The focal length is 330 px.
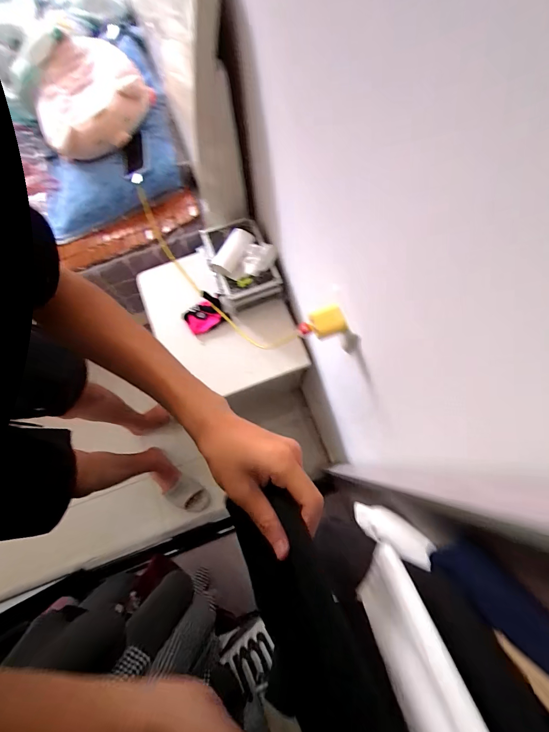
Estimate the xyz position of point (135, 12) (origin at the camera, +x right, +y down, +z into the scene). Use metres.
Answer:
(-0.399, -1.017, 0.963)

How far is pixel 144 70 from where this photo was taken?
3.091 ft

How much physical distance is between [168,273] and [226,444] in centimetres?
76.8

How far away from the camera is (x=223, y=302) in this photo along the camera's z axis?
2.965ft

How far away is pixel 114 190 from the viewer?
0.916 meters

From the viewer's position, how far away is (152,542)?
3.557 feet

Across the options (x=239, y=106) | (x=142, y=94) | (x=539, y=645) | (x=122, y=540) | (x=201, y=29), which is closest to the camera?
(x=539, y=645)

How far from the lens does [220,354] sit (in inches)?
35.90

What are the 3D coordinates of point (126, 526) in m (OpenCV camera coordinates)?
(-0.492, 0.531, 1.108)

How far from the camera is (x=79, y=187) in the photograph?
94.3cm

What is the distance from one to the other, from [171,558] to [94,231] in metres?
1.025

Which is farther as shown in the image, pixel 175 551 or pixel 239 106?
pixel 175 551

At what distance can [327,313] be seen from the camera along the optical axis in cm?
51.2

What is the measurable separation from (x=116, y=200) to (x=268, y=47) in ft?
1.724

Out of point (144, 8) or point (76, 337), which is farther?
point (144, 8)

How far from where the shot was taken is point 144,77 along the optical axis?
94.9 centimetres

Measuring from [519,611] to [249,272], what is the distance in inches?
29.77

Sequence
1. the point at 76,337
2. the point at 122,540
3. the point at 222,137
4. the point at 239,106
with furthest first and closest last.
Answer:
the point at 122,540, the point at 222,137, the point at 239,106, the point at 76,337

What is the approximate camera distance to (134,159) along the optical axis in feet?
3.070

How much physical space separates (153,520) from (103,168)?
108.9 centimetres

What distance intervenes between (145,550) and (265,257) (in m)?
0.974

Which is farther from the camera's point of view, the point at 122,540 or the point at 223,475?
the point at 122,540

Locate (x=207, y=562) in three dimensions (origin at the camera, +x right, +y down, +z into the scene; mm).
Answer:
(-215, 632, 1076)
